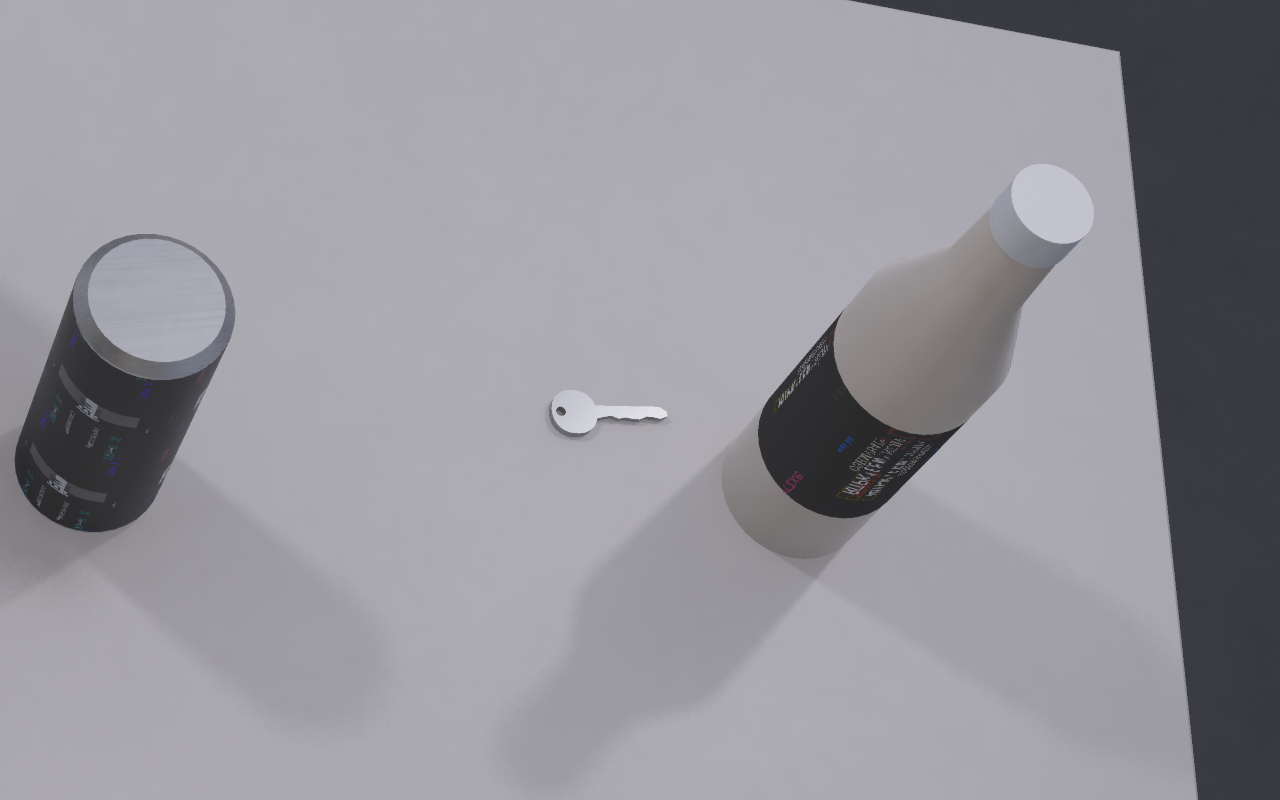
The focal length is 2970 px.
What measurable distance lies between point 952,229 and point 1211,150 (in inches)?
42.26

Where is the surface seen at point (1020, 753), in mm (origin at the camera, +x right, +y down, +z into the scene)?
(148, 137, 1151)

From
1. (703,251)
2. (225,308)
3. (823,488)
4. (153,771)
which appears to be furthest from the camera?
(703,251)

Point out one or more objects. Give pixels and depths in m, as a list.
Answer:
- key (589, 414): 1.149 m
- bottle (899, 372): 1.033 m

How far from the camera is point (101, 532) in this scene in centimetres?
105.9

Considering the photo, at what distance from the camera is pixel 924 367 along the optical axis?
3.375 ft

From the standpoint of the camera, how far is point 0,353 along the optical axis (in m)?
1.08

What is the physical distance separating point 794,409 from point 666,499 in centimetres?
7.9

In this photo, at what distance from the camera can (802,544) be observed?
1.14 metres

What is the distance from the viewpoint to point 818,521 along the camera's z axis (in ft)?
3.69

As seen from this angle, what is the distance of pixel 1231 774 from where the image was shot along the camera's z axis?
2.03 meters

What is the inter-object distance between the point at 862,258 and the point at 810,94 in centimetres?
7.9

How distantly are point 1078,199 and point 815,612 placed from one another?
0.24 meters

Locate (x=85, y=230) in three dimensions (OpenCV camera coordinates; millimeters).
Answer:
(-208, -64, 1115)

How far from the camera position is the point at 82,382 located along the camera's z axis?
3.179 ft

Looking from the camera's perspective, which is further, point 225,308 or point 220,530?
point 220,530

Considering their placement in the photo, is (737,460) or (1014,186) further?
(737,460)

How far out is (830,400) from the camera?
1.07 meters
